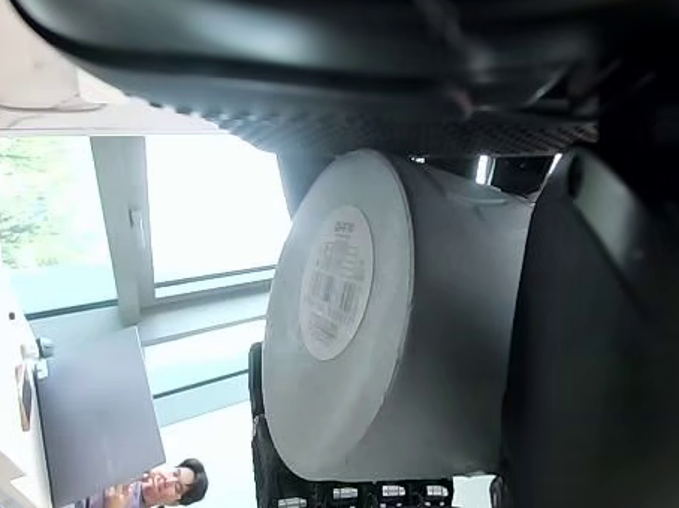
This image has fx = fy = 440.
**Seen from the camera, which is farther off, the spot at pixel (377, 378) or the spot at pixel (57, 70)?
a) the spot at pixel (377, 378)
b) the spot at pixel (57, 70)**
b

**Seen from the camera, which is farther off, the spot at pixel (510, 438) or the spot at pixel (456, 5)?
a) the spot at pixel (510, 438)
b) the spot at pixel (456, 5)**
a

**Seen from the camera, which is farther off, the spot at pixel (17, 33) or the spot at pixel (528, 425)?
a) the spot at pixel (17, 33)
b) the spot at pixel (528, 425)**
a

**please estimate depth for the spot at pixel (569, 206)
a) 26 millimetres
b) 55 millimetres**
b

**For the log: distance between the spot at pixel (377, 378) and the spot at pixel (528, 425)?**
24 millimetres

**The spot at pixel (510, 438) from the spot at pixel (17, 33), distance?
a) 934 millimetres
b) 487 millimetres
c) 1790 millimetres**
a

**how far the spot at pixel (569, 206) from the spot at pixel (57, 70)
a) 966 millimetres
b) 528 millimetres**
a

